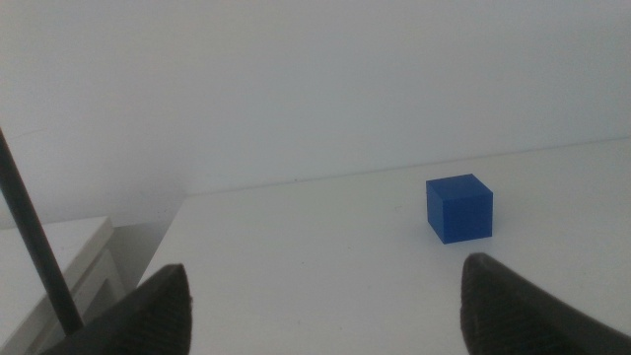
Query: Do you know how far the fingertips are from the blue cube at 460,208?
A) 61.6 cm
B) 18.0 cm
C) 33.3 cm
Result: C)
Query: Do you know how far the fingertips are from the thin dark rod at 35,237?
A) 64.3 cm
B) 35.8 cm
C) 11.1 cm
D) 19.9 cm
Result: B)
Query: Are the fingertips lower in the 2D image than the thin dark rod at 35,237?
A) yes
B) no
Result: A)
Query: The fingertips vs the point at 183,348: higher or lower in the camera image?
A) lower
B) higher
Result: B)
